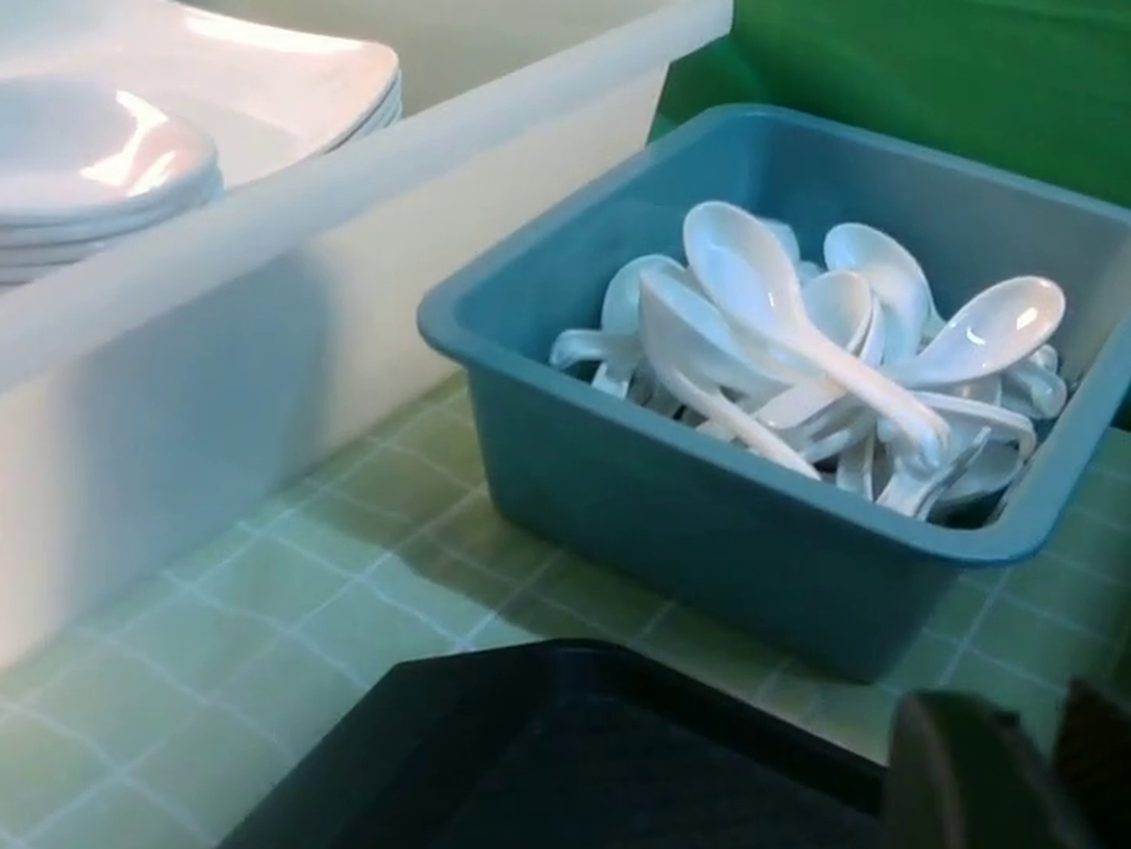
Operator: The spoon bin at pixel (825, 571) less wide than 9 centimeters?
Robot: no
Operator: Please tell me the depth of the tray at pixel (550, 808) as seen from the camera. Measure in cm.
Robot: Relative to the camera, the tray at pixel (550, 808) sits at a depth of 40.8 centimeters.
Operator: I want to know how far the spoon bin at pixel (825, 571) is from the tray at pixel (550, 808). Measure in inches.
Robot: Going straight from the spoon bin at pixel (825, 571) to the tray at pixel (550, 808) covers 4.5 inches.
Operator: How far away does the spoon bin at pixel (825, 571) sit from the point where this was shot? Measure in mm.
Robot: From the lens, the spoon bin at pixel (825, 571) is about 446 millimeters away.
